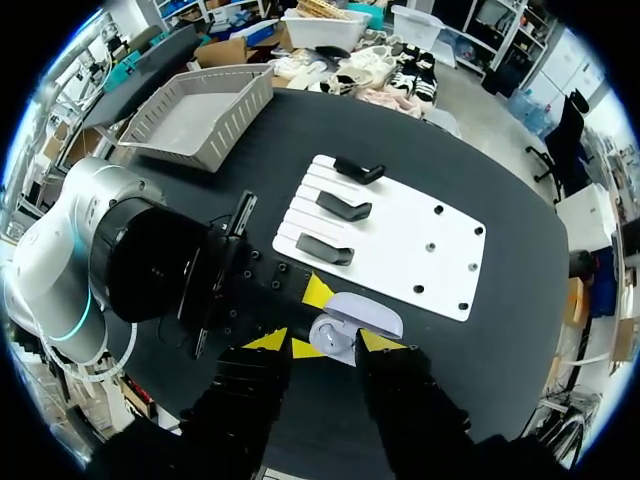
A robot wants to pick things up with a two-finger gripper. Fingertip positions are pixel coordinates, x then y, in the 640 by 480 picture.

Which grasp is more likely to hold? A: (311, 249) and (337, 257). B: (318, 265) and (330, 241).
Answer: B

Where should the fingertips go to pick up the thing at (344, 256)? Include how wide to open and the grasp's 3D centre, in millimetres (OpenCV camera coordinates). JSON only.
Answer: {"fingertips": [[318, 268], [330, 238]], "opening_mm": 42, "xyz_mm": [0, 3, 263]}

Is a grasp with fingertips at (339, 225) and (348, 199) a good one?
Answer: Yes

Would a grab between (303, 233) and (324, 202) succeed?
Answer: No

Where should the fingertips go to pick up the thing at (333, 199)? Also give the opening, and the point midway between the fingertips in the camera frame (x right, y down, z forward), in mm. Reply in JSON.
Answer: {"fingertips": [[336, 225], [347, 197]], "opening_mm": 42, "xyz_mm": [23, -52, 272]}

